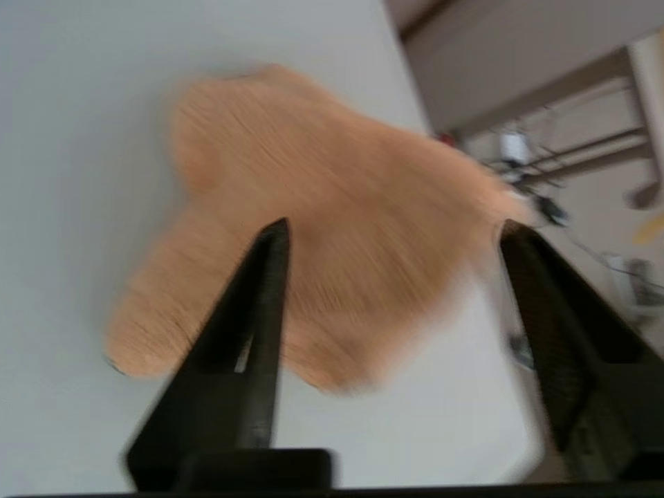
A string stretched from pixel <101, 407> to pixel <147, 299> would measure 2.1 inches.
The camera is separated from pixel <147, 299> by 8.1 inches.
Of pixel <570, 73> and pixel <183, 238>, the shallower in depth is pixel <183, 238>.
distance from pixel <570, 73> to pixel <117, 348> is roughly 19.3 inches
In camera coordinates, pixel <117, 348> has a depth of 8.0 inches.
